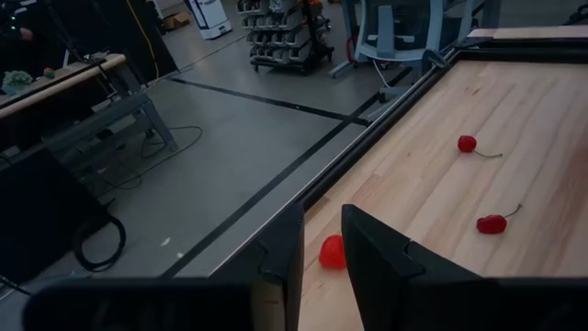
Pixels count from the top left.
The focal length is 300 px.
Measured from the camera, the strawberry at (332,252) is 342 millimeters away.
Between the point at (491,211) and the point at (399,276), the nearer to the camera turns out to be the point at (399,276).
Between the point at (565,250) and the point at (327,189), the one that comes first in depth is the point at (565,250).
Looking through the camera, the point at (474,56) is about 660 millimeters away.
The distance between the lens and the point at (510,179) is 383 millimeters.
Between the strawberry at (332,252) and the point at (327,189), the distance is 135 millimeters.
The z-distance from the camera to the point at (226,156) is 2344 millimeters.
